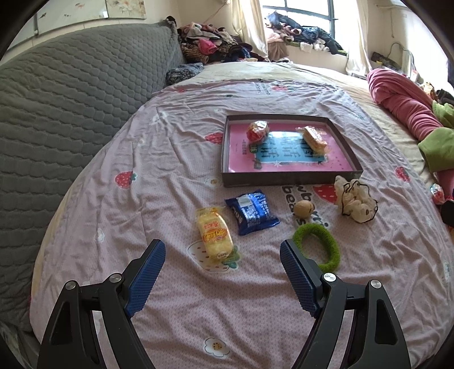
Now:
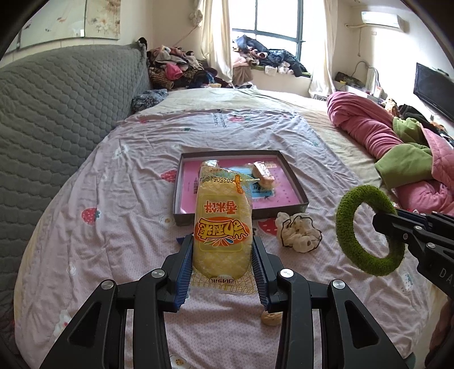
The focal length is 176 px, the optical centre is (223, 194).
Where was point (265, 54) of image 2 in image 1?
[299, 30]
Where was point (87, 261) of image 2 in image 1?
[118, 227]
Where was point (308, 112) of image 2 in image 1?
[349, 87]
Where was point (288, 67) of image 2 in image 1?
[323, 44]
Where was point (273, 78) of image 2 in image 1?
[309, 55]
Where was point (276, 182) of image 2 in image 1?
[328, 148]
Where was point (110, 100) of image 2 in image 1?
[144, 73]
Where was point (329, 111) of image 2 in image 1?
[370, 88]
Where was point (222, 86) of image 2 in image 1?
[258, 60]
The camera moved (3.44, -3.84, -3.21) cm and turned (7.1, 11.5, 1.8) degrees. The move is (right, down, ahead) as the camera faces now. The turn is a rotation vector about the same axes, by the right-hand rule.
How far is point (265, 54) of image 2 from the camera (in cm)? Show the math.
In image 1: (299, 30)
Lens distortion: too large to triangulate
Depth ≈ 211.8 cm
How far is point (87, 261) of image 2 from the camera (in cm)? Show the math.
In image 1: (118, 227)
Lens distortion: too large to triangulate
Depth ≈ 26.9 cm
